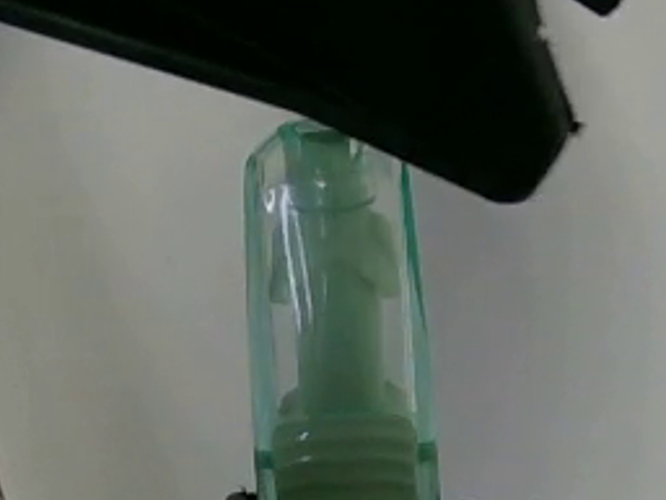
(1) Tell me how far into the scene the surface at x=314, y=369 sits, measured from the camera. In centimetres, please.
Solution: I'd say 12.9 cm.
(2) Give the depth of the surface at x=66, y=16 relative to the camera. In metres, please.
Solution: 0.111 m, roughly.
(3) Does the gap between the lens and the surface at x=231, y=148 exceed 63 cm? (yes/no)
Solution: No.
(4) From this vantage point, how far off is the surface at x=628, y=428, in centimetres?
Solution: About 32.3 cm from the camera.
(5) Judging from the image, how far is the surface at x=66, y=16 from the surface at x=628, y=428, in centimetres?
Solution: Estimated: 25.9 cm.
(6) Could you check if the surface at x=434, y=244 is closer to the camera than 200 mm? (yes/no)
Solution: No.
